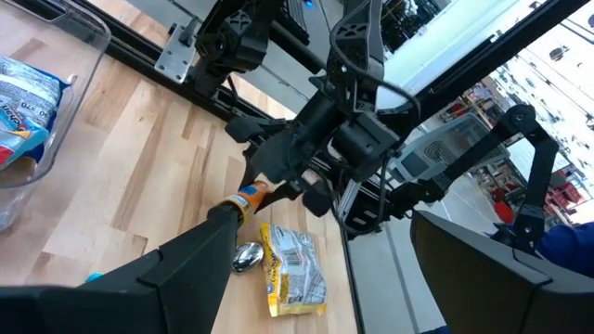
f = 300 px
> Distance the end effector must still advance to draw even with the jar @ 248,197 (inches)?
11.8 inches
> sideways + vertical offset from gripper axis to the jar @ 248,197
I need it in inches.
Left 3.4 inches; down 5.1 inches
